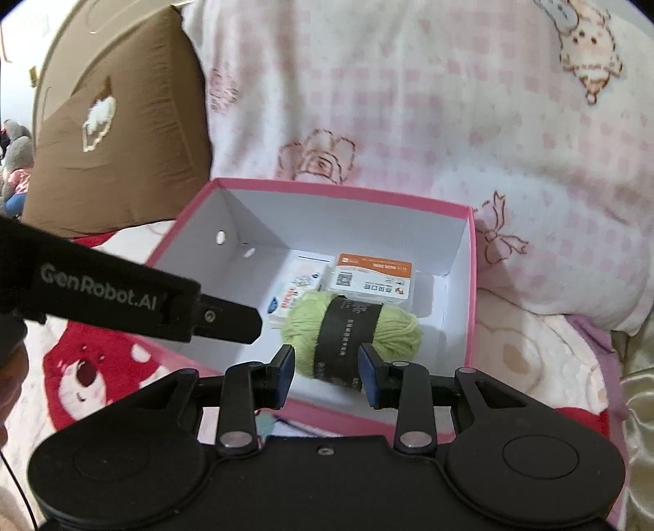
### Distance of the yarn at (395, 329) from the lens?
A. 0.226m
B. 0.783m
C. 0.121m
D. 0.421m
A

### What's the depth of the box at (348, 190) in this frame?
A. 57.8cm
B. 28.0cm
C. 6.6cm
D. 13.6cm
B

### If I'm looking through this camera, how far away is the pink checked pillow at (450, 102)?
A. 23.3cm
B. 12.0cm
A

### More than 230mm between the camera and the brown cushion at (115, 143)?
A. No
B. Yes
B

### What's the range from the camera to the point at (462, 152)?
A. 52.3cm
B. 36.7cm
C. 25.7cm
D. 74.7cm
C

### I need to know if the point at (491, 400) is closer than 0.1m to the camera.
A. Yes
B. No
A

